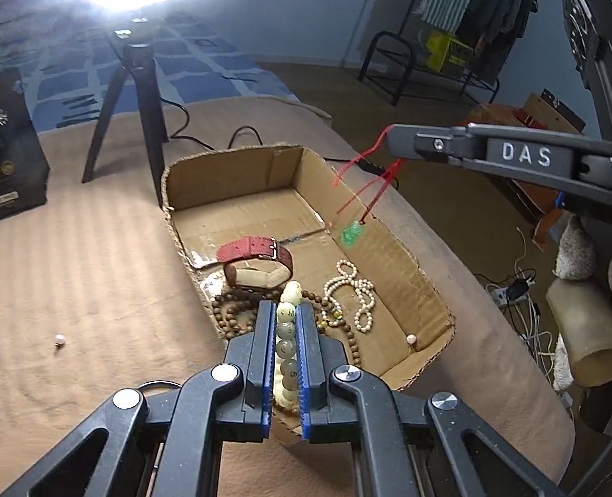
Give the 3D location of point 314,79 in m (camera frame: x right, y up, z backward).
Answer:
(0.061, 0.951, -1.607)

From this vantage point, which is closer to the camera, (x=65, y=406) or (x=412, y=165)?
(x=65, y=406)

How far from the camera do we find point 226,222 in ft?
1.046

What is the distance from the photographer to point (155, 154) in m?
0.287

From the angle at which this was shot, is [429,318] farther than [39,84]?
No

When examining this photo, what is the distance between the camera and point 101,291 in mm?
235

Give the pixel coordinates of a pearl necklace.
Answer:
(354, 292)

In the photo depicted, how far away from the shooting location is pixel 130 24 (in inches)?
7.92

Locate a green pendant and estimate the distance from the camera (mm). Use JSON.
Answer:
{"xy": [352, 233], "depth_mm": 322}

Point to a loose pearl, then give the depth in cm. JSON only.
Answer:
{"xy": [58, 341], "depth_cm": 19.1}

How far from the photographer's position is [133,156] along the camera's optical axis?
0.354 m

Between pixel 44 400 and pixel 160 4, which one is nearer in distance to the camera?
pixel 44 400

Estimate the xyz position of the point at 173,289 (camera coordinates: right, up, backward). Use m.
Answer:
(-0.117, -0.038, -0.261)

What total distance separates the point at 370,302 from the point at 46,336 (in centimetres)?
29.8

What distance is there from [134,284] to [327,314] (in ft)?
0.574

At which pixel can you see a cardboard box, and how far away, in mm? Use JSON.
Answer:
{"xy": [411, 262], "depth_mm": 279}

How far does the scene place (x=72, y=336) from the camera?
0.201 metres

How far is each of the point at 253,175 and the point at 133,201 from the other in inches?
5.51

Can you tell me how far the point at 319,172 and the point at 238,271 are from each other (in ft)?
0.476

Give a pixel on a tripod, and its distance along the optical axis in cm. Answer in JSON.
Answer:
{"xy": [146, 100], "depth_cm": 25.5}

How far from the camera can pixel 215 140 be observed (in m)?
0.416

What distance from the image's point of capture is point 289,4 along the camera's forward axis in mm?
1376

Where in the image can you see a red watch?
[255, 259]
